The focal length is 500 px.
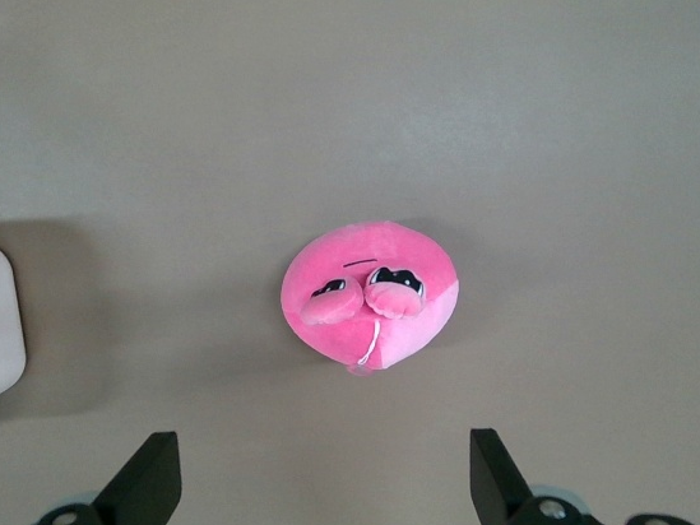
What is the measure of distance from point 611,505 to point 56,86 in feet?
2.878

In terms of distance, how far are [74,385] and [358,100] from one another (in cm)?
51.7

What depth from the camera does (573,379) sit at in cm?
61.4

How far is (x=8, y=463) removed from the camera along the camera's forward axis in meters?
0.669

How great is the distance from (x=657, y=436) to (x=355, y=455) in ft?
1.270

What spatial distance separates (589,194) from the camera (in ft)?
1.911

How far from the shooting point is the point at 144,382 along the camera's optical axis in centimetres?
64.3

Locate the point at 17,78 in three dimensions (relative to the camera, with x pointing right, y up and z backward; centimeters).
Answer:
(-40.4, 22.4, -59.8)

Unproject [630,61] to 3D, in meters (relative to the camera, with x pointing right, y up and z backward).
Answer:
(0.325, 0.233, -0.560)

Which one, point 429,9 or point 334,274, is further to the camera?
point 429,9

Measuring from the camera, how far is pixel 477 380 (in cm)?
62.1

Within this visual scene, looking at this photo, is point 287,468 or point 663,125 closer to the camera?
point 663,125

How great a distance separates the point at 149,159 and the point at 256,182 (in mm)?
135

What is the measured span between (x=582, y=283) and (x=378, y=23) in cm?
39.5

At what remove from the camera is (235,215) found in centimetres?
60.8

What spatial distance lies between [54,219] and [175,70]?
0.241 meters

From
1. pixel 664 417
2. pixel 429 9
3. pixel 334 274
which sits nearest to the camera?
pixel 334 274

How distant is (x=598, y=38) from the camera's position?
558 mm

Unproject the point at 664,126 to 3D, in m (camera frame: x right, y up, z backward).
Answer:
(0.370, 0.160, -0.567)

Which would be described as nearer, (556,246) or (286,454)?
(556,246)

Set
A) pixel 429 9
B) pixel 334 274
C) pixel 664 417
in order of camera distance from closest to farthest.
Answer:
pixel 334 274 < pixel 429 9 < pixel 664 417

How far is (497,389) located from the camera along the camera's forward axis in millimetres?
621

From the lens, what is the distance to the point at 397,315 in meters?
0.427
